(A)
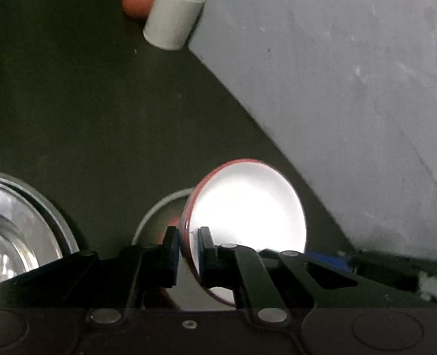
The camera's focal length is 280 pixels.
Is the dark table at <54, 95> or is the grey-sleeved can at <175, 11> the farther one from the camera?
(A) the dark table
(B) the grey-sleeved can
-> B
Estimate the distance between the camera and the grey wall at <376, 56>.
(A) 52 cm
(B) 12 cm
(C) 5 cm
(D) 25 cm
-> D
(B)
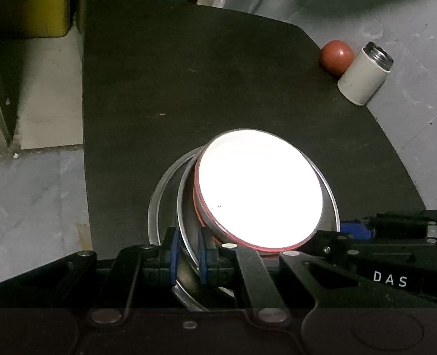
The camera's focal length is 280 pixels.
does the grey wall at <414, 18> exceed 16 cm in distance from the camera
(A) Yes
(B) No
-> A
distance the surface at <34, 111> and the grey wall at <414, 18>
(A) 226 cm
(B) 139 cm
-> B
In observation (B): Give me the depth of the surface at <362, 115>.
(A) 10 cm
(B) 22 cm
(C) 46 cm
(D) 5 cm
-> C
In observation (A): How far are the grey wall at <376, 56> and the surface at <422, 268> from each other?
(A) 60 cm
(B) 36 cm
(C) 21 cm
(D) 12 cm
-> C
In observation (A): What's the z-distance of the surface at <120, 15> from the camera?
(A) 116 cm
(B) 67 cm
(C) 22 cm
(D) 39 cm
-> D
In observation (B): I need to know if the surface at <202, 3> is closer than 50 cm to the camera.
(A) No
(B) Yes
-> A
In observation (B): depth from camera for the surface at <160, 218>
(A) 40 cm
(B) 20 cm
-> B
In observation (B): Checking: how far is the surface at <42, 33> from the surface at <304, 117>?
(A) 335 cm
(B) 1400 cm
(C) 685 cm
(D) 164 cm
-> D
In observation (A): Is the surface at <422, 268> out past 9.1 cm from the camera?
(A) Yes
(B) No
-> A
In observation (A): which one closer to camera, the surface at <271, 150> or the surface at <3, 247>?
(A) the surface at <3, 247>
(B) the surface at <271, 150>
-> A
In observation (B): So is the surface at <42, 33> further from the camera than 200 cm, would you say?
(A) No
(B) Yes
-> A
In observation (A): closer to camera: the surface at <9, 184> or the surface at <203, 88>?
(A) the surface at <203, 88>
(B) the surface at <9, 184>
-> B
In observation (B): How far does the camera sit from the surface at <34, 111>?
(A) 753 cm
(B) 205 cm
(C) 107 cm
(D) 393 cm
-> C
